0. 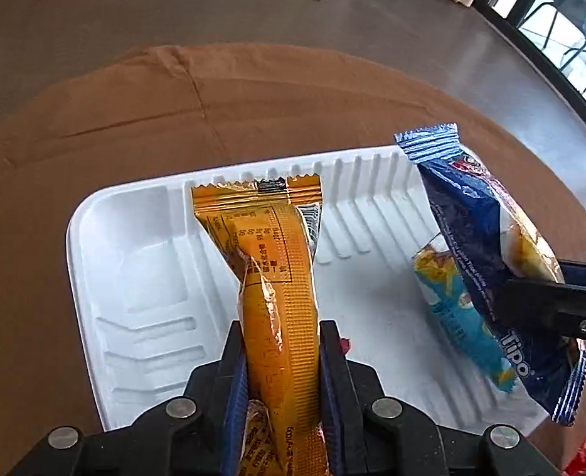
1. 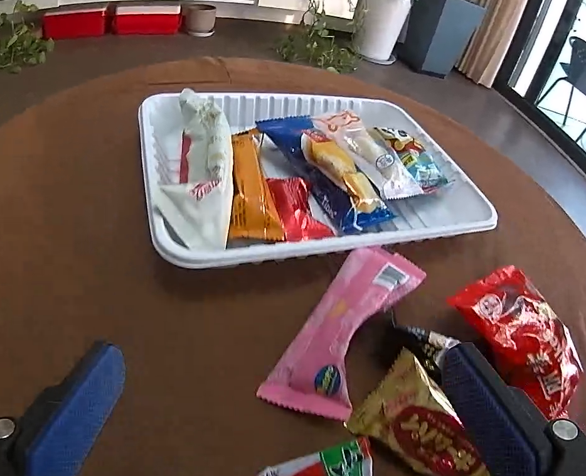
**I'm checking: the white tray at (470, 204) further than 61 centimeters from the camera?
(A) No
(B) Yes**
A

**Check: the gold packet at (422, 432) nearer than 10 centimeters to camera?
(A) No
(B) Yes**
A

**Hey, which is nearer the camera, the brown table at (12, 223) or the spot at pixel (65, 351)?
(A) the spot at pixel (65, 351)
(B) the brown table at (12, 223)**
A

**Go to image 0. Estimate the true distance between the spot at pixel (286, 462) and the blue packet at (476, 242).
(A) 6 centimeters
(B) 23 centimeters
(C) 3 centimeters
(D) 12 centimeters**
D

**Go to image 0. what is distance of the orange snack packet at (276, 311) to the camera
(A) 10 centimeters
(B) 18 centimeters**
A

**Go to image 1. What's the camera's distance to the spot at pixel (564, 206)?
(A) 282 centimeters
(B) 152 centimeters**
B

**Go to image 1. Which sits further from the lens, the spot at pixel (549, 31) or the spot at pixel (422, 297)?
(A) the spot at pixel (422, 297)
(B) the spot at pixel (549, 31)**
B

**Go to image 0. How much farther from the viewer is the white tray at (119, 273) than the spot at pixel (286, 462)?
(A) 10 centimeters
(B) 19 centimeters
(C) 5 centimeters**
A

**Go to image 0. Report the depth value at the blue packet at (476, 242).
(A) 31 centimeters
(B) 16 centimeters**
B

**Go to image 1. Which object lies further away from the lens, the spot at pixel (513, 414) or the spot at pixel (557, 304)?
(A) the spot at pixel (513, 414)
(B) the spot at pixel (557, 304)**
B

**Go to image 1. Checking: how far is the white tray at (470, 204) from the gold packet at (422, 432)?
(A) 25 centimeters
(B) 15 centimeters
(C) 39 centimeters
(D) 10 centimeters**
A

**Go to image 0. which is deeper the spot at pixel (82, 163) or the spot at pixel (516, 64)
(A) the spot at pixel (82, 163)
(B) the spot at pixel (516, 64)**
B

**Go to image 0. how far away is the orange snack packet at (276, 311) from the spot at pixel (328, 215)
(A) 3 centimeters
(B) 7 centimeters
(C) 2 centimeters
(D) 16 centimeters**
D

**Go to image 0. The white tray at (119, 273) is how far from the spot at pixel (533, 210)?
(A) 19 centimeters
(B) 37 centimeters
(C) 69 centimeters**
B

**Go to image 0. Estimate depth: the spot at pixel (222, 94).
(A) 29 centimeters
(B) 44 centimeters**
A

